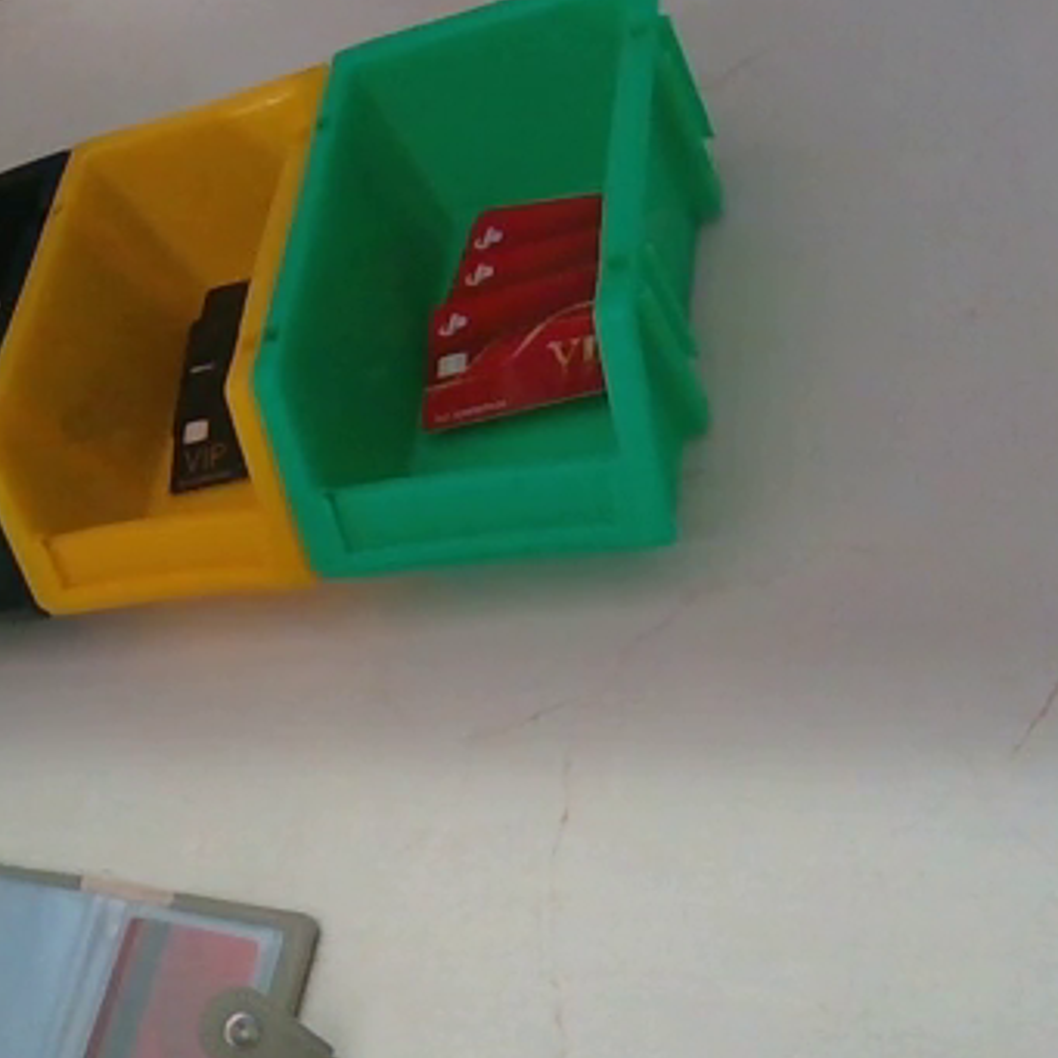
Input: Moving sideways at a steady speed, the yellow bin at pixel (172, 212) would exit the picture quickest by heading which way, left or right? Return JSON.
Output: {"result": "left"}
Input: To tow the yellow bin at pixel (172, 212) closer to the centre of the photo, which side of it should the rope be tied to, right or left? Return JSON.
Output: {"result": "right"}
